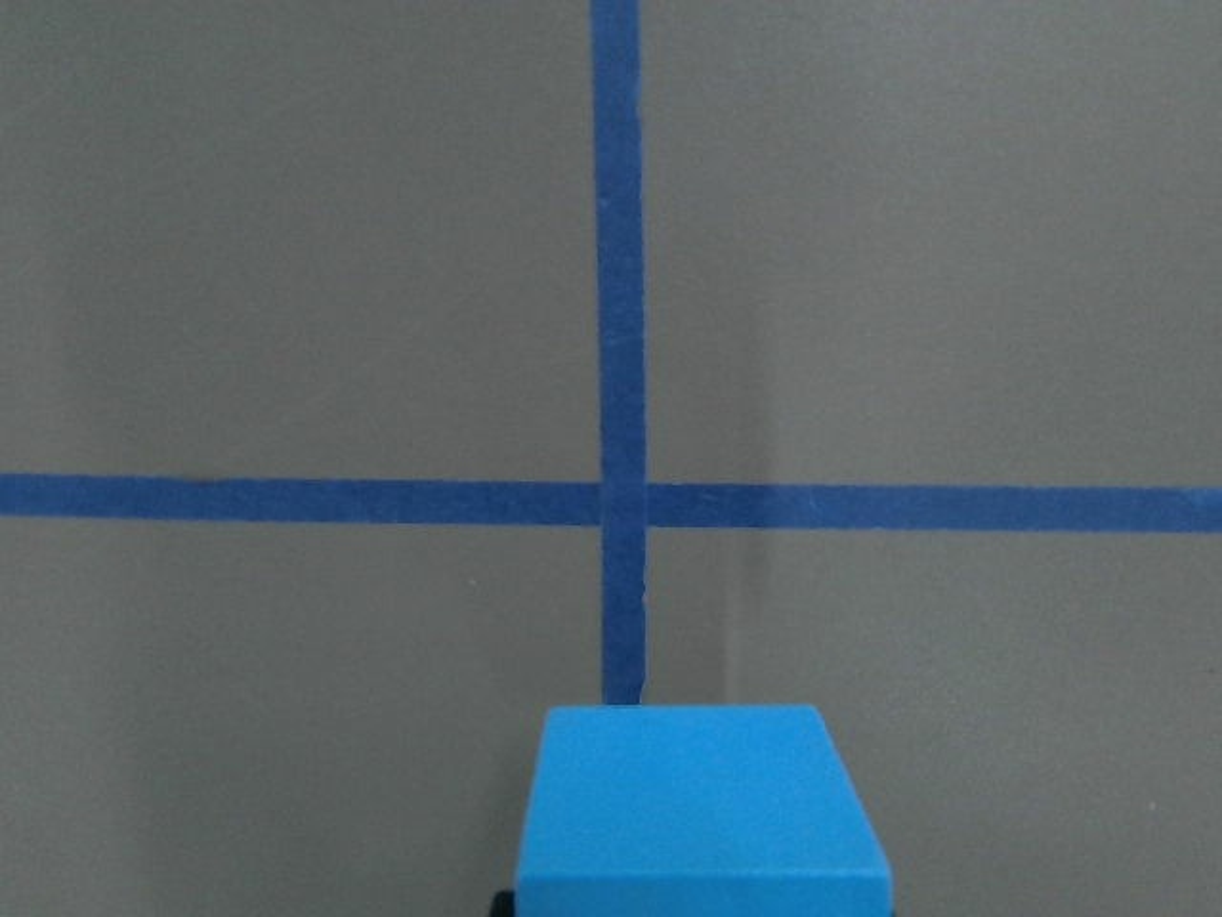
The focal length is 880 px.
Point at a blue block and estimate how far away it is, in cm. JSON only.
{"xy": [669, 810], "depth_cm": 13.0}
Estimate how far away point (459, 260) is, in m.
0.19
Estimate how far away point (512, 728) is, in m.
0.20
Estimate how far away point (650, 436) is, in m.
0.19
